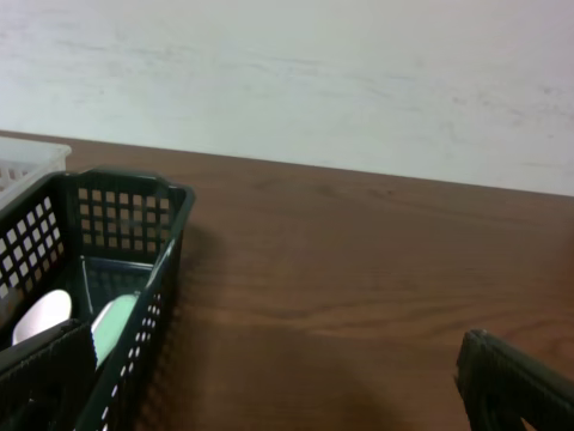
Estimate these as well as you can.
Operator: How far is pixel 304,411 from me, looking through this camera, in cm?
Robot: The depth is 26.5 cm.
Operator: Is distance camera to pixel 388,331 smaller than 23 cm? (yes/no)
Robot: no
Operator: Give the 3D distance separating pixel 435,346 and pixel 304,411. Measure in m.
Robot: Around 0.133 m, point to point.
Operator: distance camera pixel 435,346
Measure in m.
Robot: Somewhere near 0.331 m.
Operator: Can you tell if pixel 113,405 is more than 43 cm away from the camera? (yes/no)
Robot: no
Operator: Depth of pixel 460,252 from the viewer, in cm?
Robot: 46.5 cm or so.
